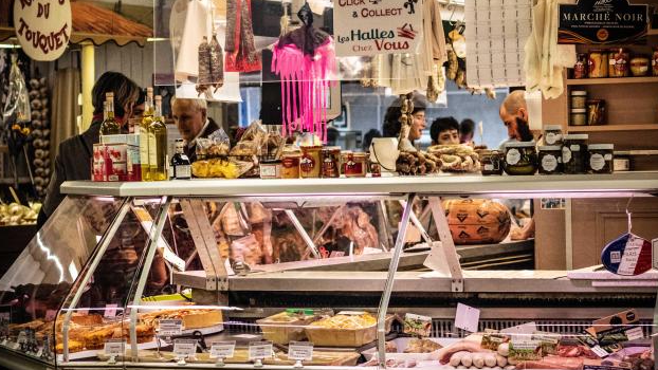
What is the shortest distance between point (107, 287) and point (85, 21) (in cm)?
594

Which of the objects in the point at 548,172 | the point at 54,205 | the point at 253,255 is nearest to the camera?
the point at 548,172

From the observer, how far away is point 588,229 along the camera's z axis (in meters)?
4.58

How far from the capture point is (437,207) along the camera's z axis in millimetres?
4515

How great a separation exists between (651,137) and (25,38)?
17.4 feet

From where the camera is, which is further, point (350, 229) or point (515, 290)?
point (350, 229)

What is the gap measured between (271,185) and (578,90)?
14.8 feet

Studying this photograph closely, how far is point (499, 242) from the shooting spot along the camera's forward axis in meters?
7.21

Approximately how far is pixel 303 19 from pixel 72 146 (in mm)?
1943

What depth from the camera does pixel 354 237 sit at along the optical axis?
5.48 m

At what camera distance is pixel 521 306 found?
4609 millimetres

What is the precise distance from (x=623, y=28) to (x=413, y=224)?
4.79ft

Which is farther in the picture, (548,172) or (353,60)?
(353,60)

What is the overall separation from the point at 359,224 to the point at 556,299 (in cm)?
131

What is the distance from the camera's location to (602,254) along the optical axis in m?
4.48

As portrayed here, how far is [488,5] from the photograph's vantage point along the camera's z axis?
5.51 m

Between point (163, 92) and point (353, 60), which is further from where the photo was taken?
point (163, 92)

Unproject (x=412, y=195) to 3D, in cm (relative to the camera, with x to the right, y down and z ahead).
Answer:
(37, 5, 443)

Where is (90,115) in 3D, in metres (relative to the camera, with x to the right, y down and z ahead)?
(-2.72, -0.79, 11.19)

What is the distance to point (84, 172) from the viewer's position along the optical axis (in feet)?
21.2

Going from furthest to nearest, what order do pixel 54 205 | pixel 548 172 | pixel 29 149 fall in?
pixel 29 149
pixel 54 205
pixel 548 172

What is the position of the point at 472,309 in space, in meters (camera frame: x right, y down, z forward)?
(0.67, 0.58, 4.59)

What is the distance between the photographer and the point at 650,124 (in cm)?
813
